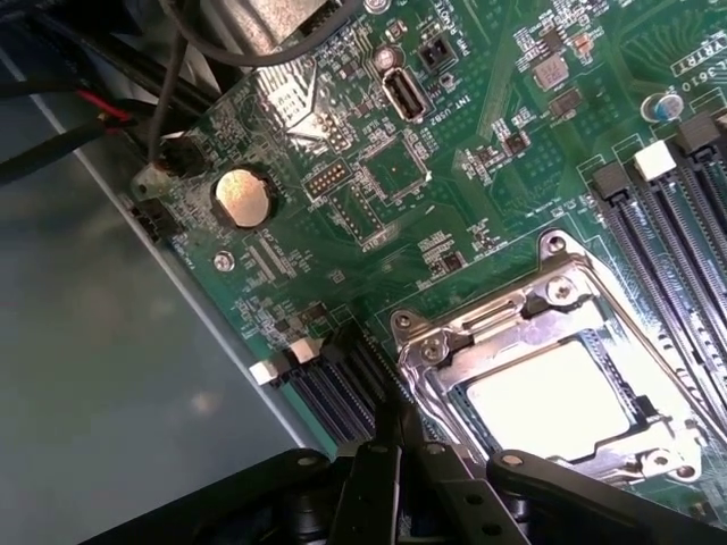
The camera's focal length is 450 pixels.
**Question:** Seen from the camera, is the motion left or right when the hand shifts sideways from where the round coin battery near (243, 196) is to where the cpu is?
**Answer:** Right

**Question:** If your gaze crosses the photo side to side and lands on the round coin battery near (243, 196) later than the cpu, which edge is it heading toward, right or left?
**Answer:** Left

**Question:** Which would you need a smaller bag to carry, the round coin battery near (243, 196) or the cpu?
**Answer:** The round coin battery

